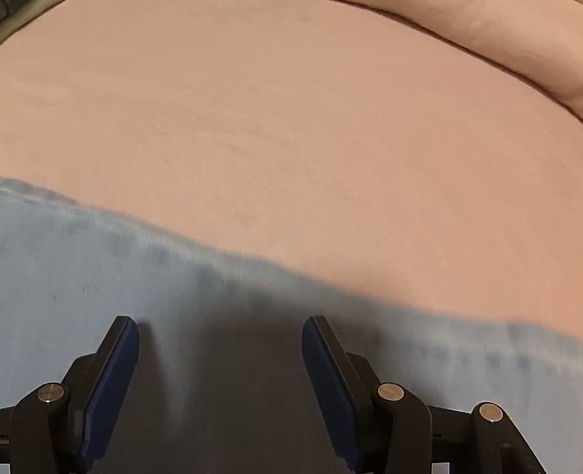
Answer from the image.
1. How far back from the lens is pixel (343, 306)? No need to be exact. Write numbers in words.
thirteen centimetres
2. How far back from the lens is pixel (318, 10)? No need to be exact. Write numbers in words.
twenty-three centimetres
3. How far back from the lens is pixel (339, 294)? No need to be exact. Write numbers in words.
thirteen centimetres
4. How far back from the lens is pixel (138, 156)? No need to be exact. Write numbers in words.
fifteen centimetres
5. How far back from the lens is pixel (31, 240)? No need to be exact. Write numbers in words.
twelve centimetres
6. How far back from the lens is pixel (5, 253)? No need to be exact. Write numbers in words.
twelve centimetres
